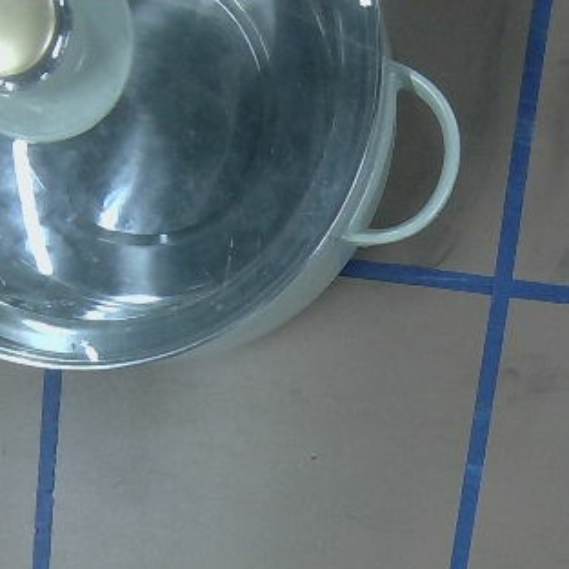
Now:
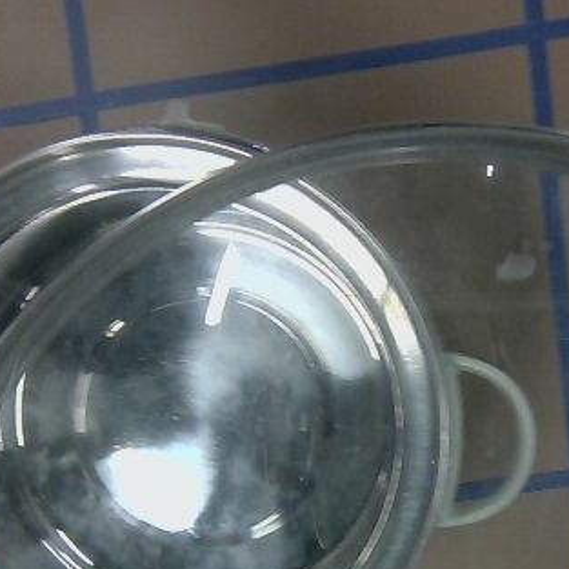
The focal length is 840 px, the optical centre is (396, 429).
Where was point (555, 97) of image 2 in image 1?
out of view
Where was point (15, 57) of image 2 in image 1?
out of view
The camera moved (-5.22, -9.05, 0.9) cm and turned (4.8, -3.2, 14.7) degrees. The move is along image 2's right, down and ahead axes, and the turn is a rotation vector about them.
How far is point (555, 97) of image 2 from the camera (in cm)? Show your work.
In image 1: out of view, so can't triangulate
Depth ≈ 43.7 cm
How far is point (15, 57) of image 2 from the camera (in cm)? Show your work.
In image 1: out of view, so can't triangulate
Depth ≈ 44.4 cm
